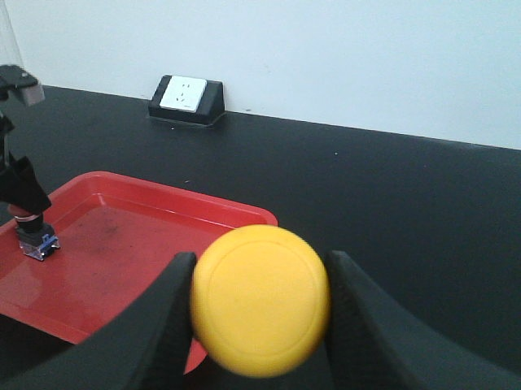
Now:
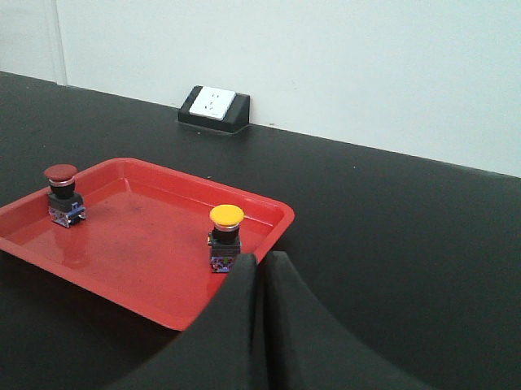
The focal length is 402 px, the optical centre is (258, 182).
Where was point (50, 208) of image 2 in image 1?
[20, 242]
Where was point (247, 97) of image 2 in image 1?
[220, 84]
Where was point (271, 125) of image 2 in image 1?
[247, 111]
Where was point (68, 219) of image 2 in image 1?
[41, 252]
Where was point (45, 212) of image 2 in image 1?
[16, 246]
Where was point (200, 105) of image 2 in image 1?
[171, 97]
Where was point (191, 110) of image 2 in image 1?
[162, 104]
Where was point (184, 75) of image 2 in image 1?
[151, 64]
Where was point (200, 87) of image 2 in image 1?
[169, 76]
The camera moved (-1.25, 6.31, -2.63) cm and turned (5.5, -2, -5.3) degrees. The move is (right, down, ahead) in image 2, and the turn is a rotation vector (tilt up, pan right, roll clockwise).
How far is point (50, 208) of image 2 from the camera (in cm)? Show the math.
Same point in image 1: (20, 242)
Lens distortion: small
With the camera's turn undone = (20, 242) rotated by (-5.5, 2, 5.3) degrees = (29, 259)
Parallax in y = 259 - 208 = 51 px
Pixels from centre = 259 - 182 = 77 px
Depth = (focal length × move down - pixels from centre × move ahead) / parallax = (402 × 6.31 - 77 × (-2.63)) / 51 = (2536.62 - (-202.51)) / 51 = 2739.13 / 51 = 53.7 cm
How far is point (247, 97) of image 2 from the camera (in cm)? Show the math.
Same point in image 1: (220, 84)
Lens distortion: small
With the camera's turn undone = (220, 84) rotated by (-5.5, 2, 5.3) degrees = (242, 122)
Parallax in y = 122 - 97 = 25 px
Pixels from centre = 122 - 182 = -60 px
Depth = (focal length × move down - pixels from centre × move ahead) / parallax = (402 × 6.31 - (-60) × (-2.63)) / 25 = (2536.62 - 157.8) / 25 = 2378.82 / 25 = 95.2 cm
